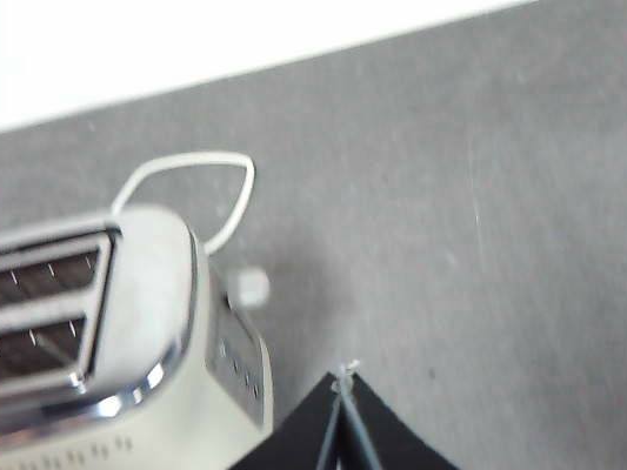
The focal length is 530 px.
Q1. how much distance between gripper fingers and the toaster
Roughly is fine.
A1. 7 inches

